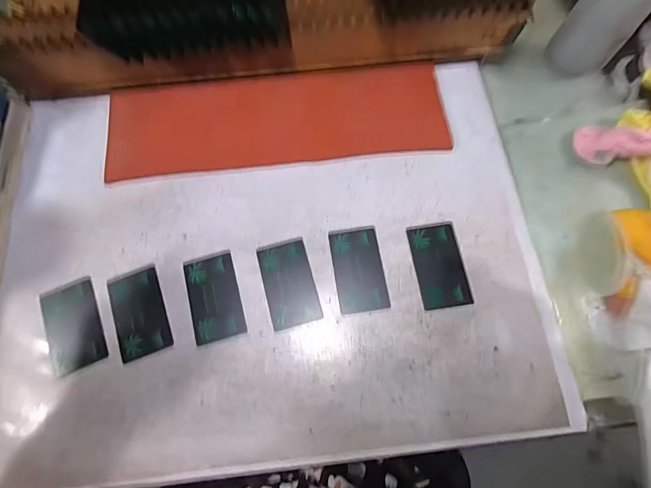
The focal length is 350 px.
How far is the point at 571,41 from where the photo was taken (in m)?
0.399

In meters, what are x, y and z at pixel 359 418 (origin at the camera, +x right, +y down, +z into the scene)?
(0.030, 0.153, 0.308)

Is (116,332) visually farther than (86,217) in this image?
No

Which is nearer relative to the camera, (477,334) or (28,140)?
(477,334)

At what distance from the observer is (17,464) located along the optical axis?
0.994 ft

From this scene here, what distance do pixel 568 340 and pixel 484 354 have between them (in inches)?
3.39

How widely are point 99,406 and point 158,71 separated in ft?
1.104

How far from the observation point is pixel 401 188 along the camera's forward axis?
0.381m

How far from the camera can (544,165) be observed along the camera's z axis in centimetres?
38.7

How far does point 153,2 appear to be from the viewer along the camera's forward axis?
327mm

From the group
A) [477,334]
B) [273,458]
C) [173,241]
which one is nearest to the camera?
[273,458]

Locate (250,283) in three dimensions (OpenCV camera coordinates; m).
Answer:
(-0.075, 0.039, 0.350)

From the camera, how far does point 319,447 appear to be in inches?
11.85

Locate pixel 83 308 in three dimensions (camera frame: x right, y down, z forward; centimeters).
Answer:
(-23.9, 6.4, 34.6)

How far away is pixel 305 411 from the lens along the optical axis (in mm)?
312

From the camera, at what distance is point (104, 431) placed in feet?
1.009

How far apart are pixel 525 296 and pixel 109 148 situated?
471mm

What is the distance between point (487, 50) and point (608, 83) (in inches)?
6.19

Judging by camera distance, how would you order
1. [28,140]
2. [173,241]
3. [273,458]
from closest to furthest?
[273,458]
[173,241]
[28,140]

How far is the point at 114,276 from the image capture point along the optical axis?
35.6 cm

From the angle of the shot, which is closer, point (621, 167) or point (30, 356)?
point (30, 356)

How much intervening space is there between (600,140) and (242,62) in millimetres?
403

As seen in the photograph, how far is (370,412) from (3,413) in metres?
0.329
